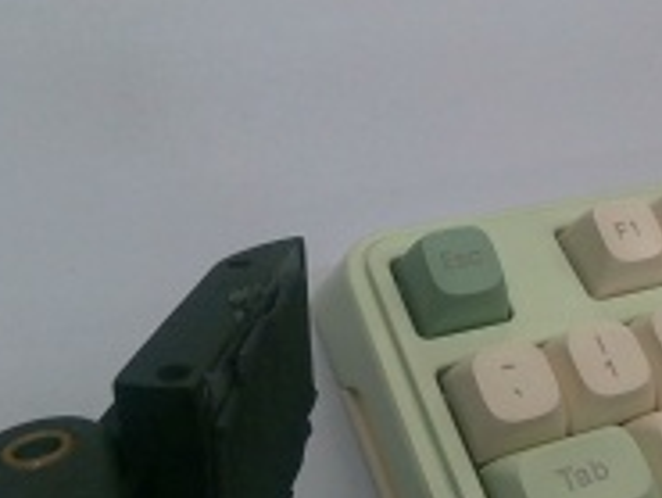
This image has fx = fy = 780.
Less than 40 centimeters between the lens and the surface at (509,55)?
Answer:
yes
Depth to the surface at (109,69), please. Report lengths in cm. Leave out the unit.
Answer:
24.9
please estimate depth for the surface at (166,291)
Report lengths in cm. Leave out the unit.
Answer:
18.8
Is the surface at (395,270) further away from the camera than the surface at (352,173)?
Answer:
no
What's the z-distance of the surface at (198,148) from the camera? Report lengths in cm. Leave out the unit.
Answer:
22.5
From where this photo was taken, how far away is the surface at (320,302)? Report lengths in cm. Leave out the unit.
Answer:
17.7
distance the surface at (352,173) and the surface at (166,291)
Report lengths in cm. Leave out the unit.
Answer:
6.2
